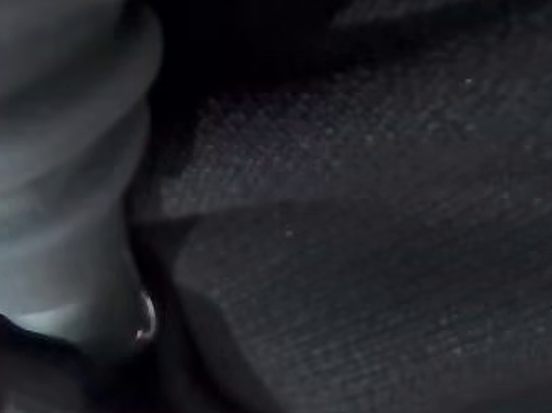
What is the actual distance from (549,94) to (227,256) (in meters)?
0.043

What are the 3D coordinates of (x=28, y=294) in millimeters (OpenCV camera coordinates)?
(-32, 11, 63)

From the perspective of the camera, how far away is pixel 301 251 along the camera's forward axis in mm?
73

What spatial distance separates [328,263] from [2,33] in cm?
4.7

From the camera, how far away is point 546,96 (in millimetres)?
70

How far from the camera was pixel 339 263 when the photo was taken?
7.3 centimetres

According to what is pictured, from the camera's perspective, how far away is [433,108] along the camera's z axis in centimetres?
6.9

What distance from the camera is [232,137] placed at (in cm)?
6.7

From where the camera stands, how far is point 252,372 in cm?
7.4

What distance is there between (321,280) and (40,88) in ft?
0.136

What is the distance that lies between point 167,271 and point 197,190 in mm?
14

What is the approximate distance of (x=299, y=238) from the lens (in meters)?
0.074

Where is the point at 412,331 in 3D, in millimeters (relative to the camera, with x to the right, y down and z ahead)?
(18, 16, 69)

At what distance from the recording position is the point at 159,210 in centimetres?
7.2

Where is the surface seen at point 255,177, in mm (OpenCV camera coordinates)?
(-3, -4, 69)

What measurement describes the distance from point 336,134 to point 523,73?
22mm

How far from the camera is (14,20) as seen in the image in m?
0.050
